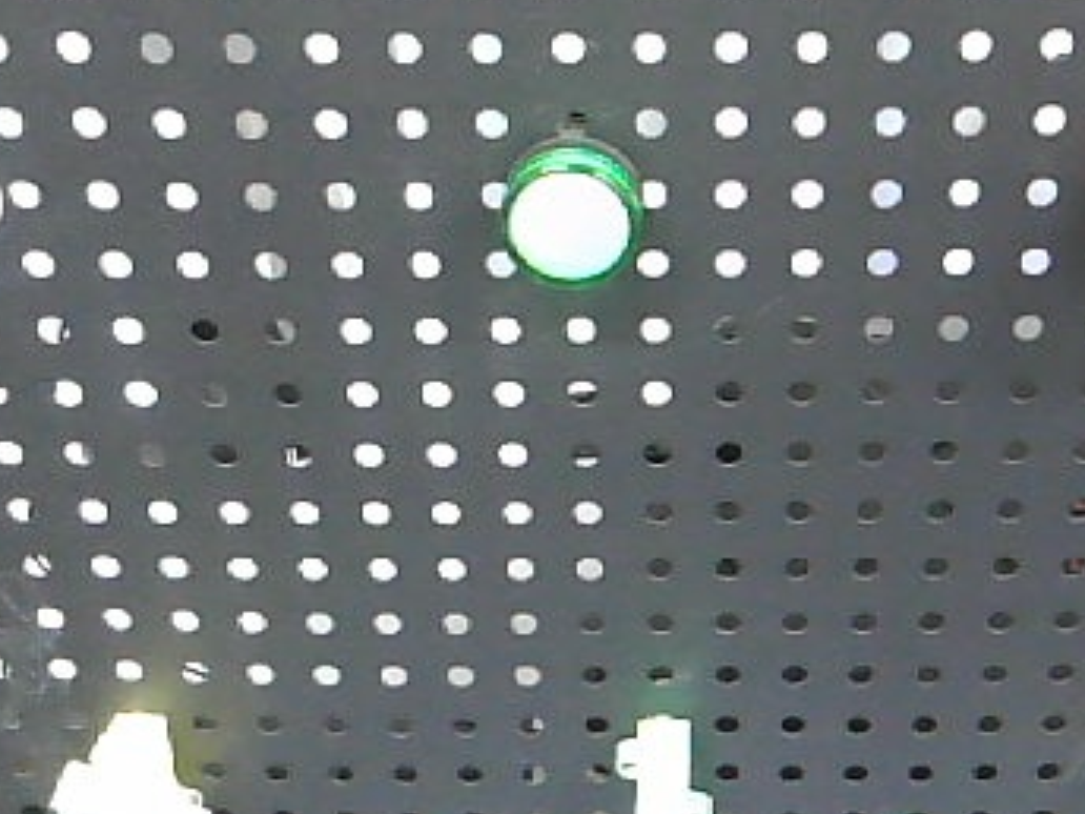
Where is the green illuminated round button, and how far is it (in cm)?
(572, 209), 30.2 cm
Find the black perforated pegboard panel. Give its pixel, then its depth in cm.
(455, 253), 32.0 cm
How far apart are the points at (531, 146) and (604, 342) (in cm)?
4.7
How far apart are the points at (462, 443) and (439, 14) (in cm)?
9.7
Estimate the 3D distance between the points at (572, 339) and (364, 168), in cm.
5.7
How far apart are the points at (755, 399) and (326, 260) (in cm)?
9.5
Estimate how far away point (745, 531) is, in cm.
35.1
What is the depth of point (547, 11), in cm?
29.7
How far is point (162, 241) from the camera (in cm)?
31.8
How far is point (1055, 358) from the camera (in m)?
0.330
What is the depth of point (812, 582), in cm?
35.7
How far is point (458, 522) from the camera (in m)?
0.349
